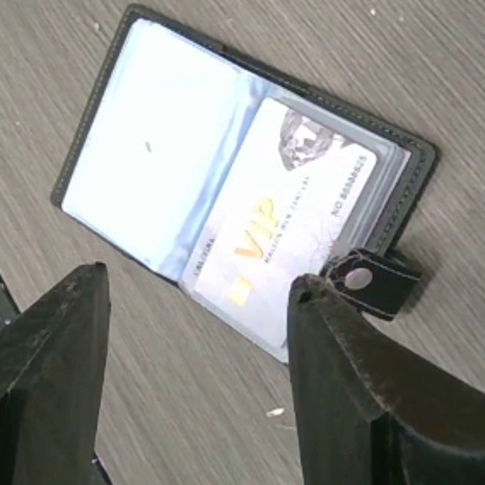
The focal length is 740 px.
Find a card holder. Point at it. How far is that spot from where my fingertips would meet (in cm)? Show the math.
Where the fingertips would meet: pixel (194, 290), depth ≈ 14.9 cm
Card holder: pixel (241, 178), depth ≈ 29.8 cm
Forward = object depth - fingertip depth = 29.8 - 14.9 = 14.9 cm
Right of the fingertips ≈ 1.6 cm
Down from the fingertips ≈ -2.7 cm
Total distance = √(forward² + right² + down²) = √(14.9² + 1.6² + (-2.7)²) = 15.2 cm
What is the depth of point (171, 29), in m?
0.320
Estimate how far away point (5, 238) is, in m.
0.384
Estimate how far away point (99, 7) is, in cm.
35.1
